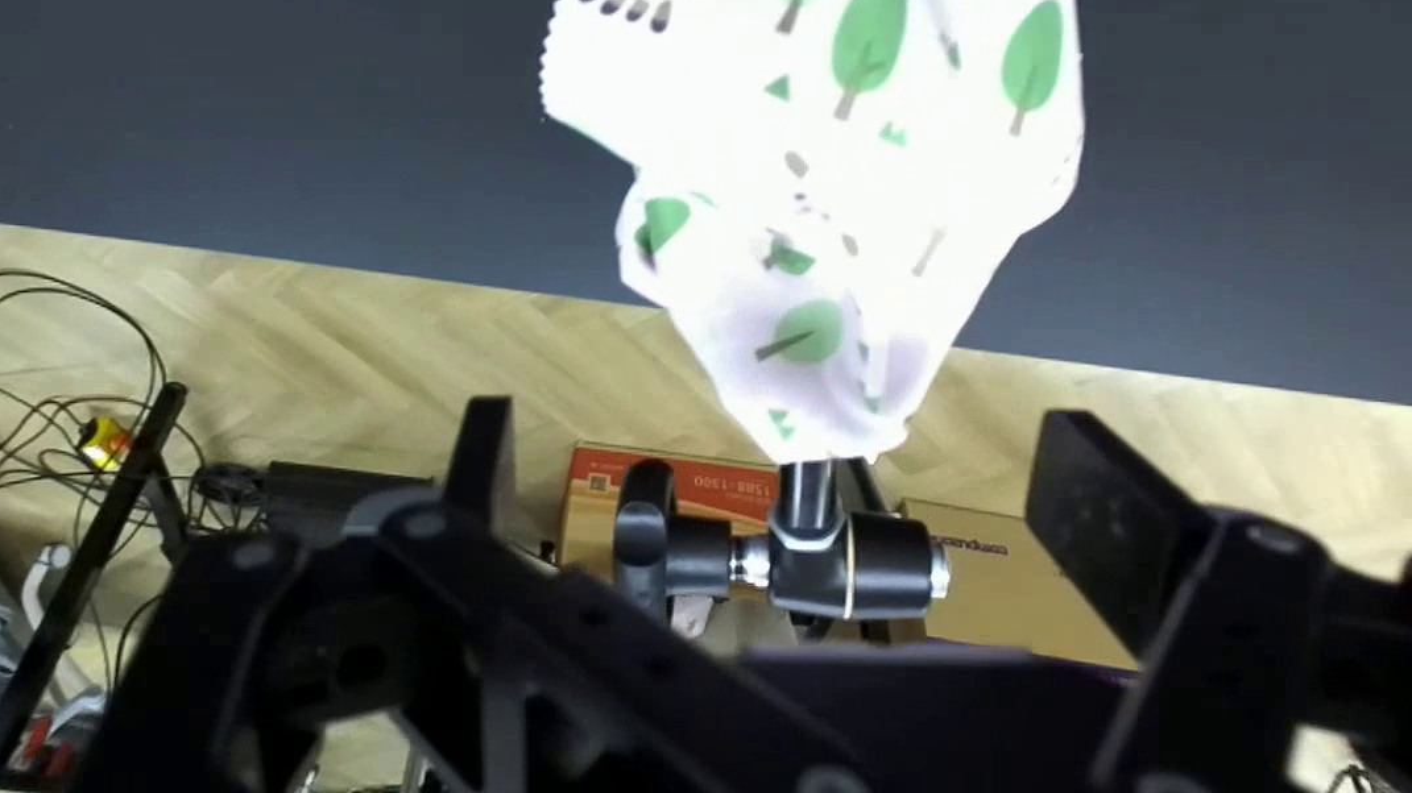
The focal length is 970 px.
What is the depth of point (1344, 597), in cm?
11.3
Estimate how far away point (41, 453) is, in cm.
220.5
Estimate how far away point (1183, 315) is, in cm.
55.3
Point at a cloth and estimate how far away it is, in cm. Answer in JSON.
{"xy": [808, 50], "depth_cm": 16.0}
